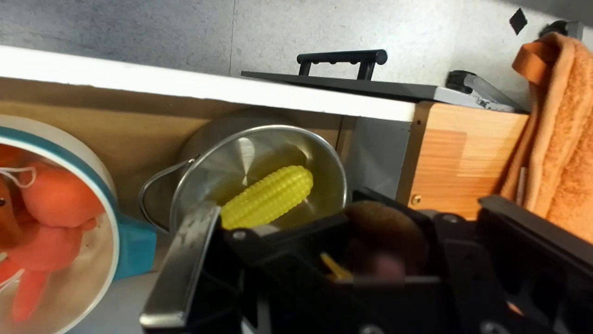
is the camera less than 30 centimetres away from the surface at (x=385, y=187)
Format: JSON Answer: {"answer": true}
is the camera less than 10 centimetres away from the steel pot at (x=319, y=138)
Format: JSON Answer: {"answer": false}
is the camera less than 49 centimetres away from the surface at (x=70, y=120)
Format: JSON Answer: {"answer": true}
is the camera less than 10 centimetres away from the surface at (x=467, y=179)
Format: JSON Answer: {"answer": false}
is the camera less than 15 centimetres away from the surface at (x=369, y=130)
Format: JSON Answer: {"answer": false}
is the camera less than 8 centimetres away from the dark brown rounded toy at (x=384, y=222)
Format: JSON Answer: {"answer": false}
